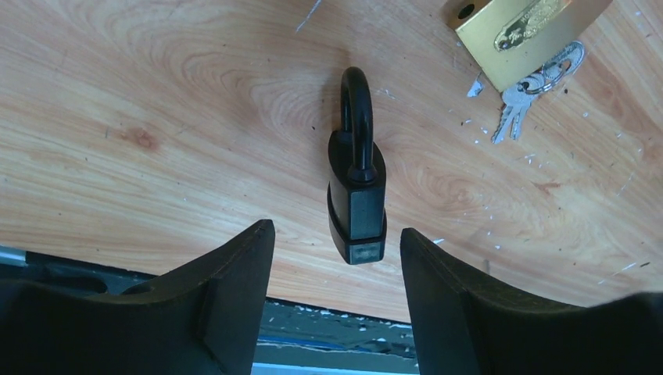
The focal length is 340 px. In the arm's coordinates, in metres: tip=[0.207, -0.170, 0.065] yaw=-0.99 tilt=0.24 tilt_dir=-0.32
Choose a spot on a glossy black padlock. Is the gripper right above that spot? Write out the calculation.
Glossy black padlock: at (358, 203)
Spot straight below the gripper: (328, 199)
Offset right in the picture ≈ 0.011 m
Offset up in the picture ≈ 0.012 m
Picture right, in the arm's axes = (cos(yaw), sin(yaw)) = (cos(-0.99), sin(-0.99)) = (0.549, -0.836)
Picture up, in the arm's axes = (-sin(yaw), cos(yaw)) = (0.836, 0.549)
Move = offset right × picture right + offset up × picture up = 0.011 × (0.549, -0.836) + 0.012 × (0.836, 0.549) = (0.016, -0.003) m
New position = tip + move = (0.207, -0.170) + (0.016, -0.003) = (0.223, -0.173) m
Distance to move = √(0.016² + (-0.003)²) = 0.016 m
Lined up (within 0.02 m)? 0.016 < 0.02, so yes
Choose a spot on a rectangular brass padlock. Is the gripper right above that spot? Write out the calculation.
Rectangular brass padlock: at (524, 34)
Spot straight below the gripper: (328, 199)
Offset right in the picture ≈ 0.087 m
Offset up in the picture ≈ 0.069 m
Picture right, in the arm's axes = (cos(yaw), sin(yaw)) = (cos(-0.99), sin(-0.99)) = (0.549, -0.836)
Picture up, in the arm's axes = (-sin(yaw), cos(yaw)) = (0.836, 0.549)
Move = offset right × picture right + offset up × picture up = 0.087 × (0.549, -0.836) + 0.069 × (0.836, 0.549) = (0.105, -0.035) m
New position = tip + move = (0.207, -0.170) + (0.105, -0.035) = (0.312, -0.205) m
Distance to move = √(0.105² + (-0.035)²) = 0.111 m
Lined up (within 0.02 m)? 0.111 ≥ 0.02, so no
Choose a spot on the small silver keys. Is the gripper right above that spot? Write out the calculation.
Small silver keys: at (517, 105)
Spot straight below the gripper: (328, 199)
Offset right in the picture ≈ 0.110 m
Offset up in the picture ≈ 0.027 m
Picture right, in the arm's axes = (cos(yaw), sin(yaw)) = (cos(-0.99), sin(-0.99)) = (0.549, -0.836)
Picture up, in the arm's axes = (-sin(yaw), cos(yaw)) = (0.836, 0.549)
Move = offset right × picture right + offset up × picture up = 0.110 × (0.549, -0.836) + 0.027 × (0.836, 0.549) = (0.083, -0.077) m
New position = tip + move = (0.207, -0.170) + (0.083, -0.077) = (0.290, -0.247) m
Distance to move = √(0.083² + (-0.077)²) = 0.113 m
Lined up (within 0.02 m)? 0.113 ≥ 0.02, so no
